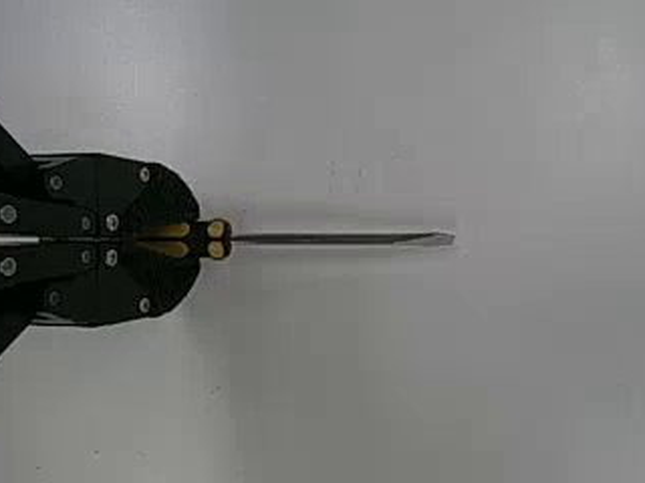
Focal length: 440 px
1. What's the 3D distance the thin shaft at pixel (341, 240) to the point at (541, 49)? [cm] Use a full sentence.
The straight-line distance between the thin shaft at pixel (341, 240) and the point at (541, 49) is 13.8 centimetres.
2. Please report the distance between the lens and the thin shaft at pixel (341, 240). [cm] Use a full sentence.
The image puts the thin shaft at pixel (341, 240) at a depth of 21.1 centimetres.
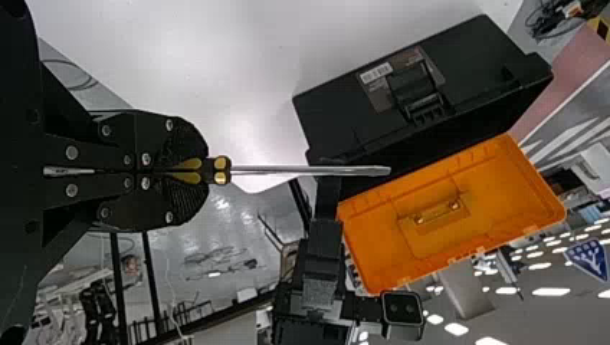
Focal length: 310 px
3. What's the 3D distance the point at (92, 134) to the point at (239, 196)? [cm] Use a full sentence.
The straight-line distance between the point at (92, 134) and the point at (239, 196) is 260.4 centimetres.
4. Please report the distance between the lens and the point at (239, 196). [cm] Use a full sentence.
The image puts the point at (239, 196) at a depth of 266.3 centimetres.
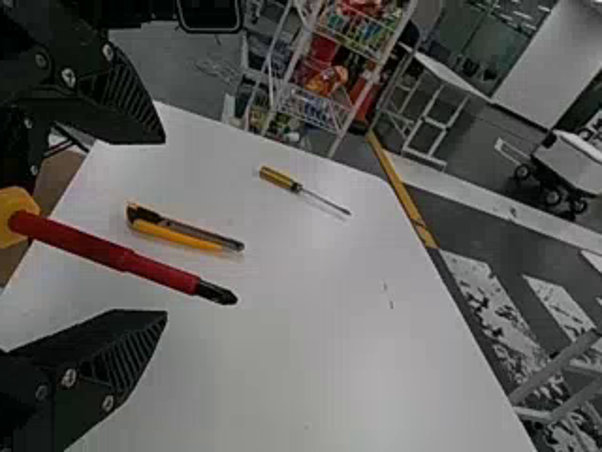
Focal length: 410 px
5. What's the 3D distance the point at (593, 19) to the small screwdriver at pixel (279, 179)? [cm] Use a full sentence.
The straight-line distance between the point at (593, 19) and the small screwdriver at pixel (279, 179) is 727.6 centimetres.
6. Please report the distance between the lens and the point at (593, 19). [cm] Use a full sentence.
The image puts the point at (593, 19) at a depth of 583.9 centimetres.
